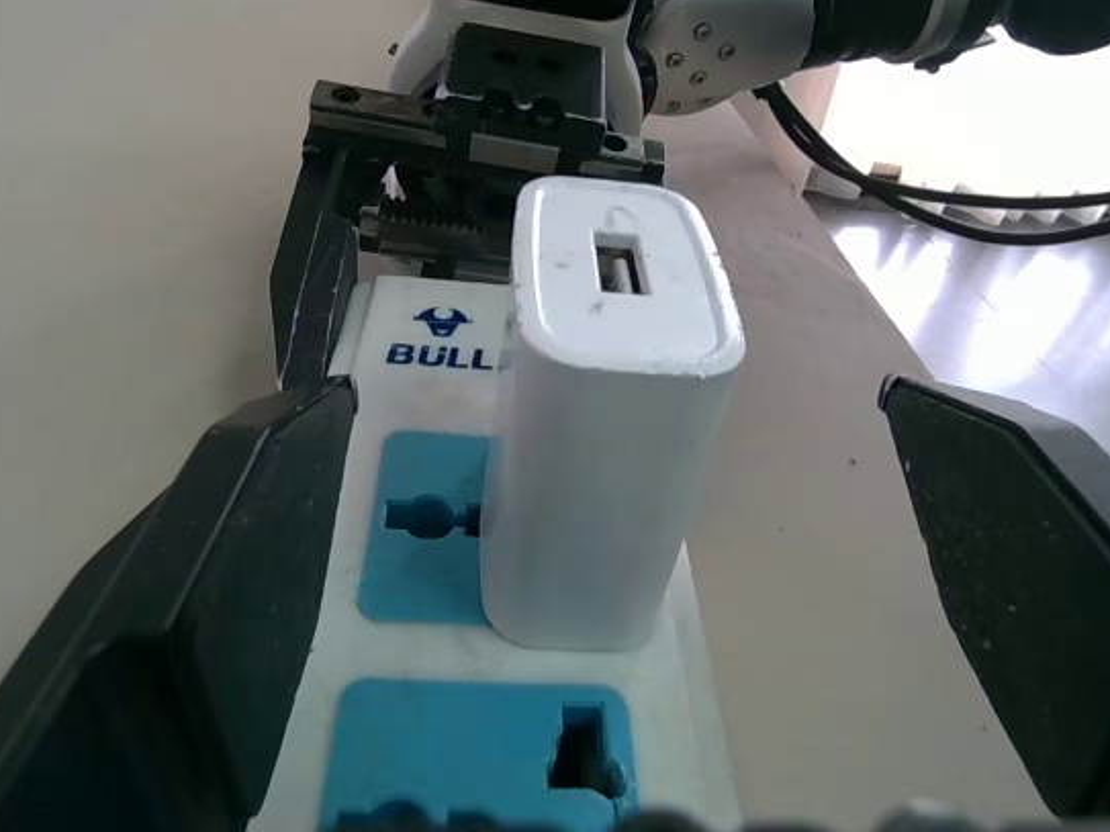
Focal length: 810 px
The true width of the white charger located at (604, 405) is 1in.
